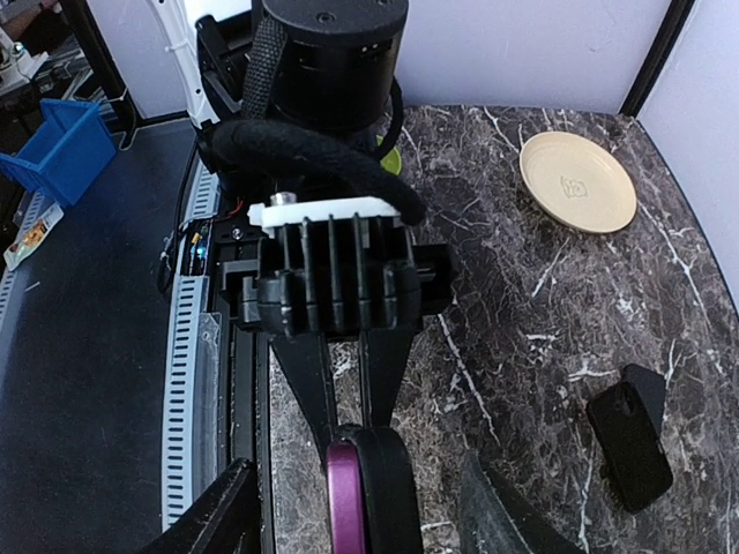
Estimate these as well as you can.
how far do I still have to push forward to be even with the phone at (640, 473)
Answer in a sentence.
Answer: For the fingertips to be even with the phone at (640, 473), the arm must advance 14.3 centimeters.
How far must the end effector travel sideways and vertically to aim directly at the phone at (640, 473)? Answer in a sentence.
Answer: Aligning the claw with the phone at (640, 473) in the end effector's frame takes 31.7 centimeters right and 25.5 centimeters down.
